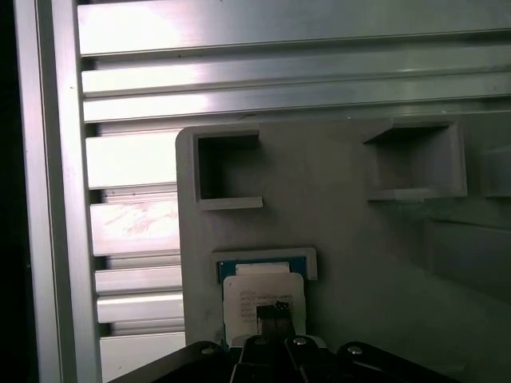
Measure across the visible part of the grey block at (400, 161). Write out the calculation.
Physical size: about 5.0 cm
Endpoints: (365, 164), (464, 158)
Size in the image = sqrt((464 - 365)^2 + (164 - 158)^2) = 99 px
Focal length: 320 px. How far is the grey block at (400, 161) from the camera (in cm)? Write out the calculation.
Depth = focal length * physical size / size in the image = 320 * 5.0 / 99 = 16.2 cm
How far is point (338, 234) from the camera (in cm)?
18.2
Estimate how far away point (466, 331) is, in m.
0.183
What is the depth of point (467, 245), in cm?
15.0
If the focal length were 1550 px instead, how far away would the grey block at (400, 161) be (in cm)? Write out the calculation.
Depth = focal length * physical size / size in the image = 1550 * 5.0 / 99 = 78.3 cm
